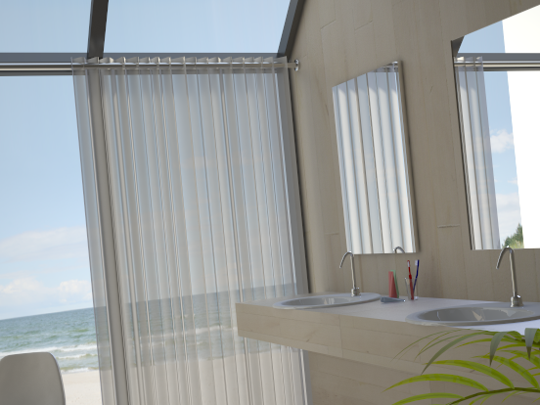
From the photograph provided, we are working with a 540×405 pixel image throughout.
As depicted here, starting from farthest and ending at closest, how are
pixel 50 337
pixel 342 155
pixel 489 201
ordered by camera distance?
pixel 50 337 > pixel 342 155 > pixel 489 201

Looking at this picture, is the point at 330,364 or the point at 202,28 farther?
the point at 202,28

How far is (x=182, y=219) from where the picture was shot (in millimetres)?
4581

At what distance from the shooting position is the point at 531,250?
3.17 meters

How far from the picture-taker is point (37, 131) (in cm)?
1439

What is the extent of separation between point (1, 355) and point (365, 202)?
11.2 metres

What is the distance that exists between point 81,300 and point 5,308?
120 centimetres

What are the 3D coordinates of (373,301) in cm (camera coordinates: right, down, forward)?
(47, 45, 389)

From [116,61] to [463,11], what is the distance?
75.5 inches

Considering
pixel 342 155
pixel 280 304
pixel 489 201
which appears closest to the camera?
pixel 489 201

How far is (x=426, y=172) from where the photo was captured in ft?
12.4

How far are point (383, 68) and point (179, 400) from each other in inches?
78.4

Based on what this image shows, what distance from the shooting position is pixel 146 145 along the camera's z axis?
4.53 meters

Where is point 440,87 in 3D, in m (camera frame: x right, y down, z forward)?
(0.72, -0.48, 3.64)

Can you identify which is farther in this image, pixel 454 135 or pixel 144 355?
pixel 144 355

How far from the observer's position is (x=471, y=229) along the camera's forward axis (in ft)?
11.5

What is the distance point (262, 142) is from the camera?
4836 mm

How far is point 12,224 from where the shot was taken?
14206mm

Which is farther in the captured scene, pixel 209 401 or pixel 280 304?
pixel 209 401

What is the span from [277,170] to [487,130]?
1.68 m

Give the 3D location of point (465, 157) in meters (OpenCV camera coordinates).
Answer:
(0.80, -0.18, 3.52)

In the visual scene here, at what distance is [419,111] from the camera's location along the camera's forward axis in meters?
3.80

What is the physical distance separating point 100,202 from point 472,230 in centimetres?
196
